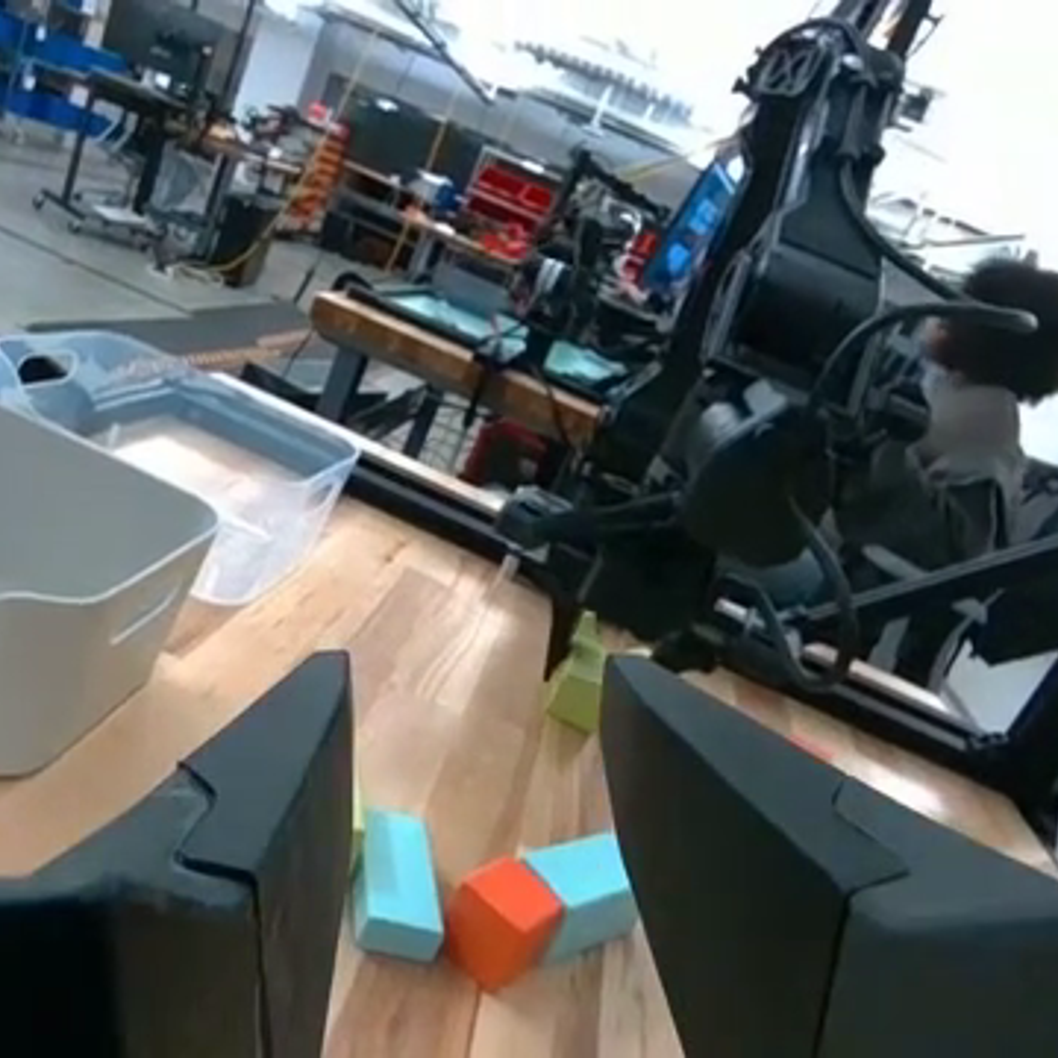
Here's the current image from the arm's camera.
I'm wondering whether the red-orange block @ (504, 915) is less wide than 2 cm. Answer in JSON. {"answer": false}
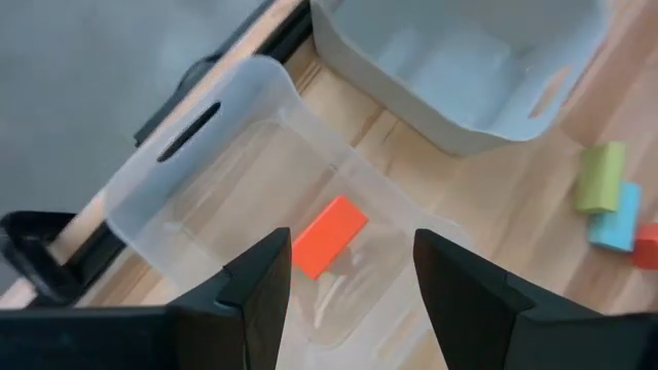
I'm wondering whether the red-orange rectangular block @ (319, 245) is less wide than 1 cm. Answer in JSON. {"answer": false}
